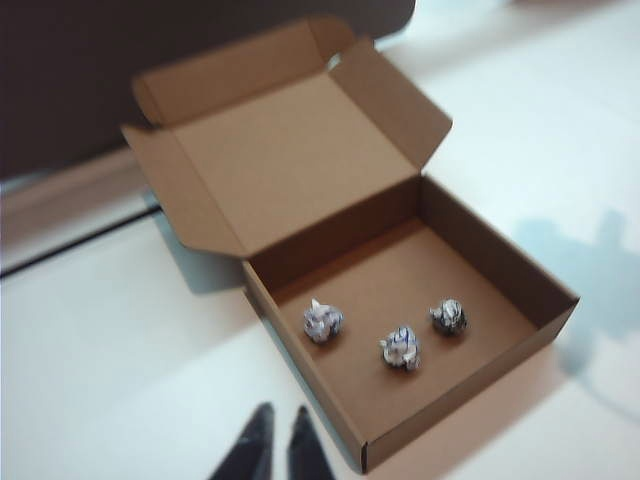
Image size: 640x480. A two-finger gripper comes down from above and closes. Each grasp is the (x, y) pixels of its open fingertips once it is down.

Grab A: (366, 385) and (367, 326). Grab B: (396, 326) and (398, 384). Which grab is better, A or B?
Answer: B

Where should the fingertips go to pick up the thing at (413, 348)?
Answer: [[370, 356], [429, 353]]

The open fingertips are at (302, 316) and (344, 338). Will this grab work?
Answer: Yes

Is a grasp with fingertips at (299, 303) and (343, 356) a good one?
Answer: Yes

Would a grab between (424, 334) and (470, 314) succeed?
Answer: Yes

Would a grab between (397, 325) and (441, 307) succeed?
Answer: No

